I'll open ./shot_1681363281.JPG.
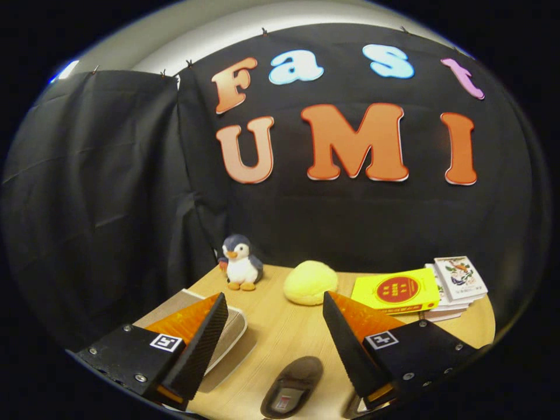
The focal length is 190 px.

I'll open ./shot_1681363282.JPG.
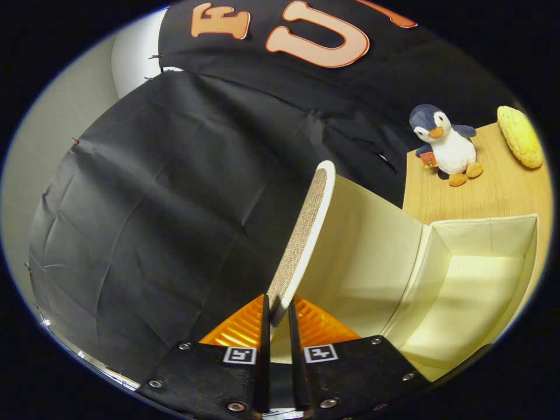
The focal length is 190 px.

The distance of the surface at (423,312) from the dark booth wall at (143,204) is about 838mm.
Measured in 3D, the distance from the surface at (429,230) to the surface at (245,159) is 666mm.
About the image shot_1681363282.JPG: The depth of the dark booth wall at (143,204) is 559mm.
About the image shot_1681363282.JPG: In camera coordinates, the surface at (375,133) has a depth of 724mm.
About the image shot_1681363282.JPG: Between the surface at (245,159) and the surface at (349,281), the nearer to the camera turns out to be the surface at (349,281).
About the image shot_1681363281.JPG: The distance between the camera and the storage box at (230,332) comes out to 316mm.
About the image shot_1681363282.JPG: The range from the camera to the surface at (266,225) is 689mm.
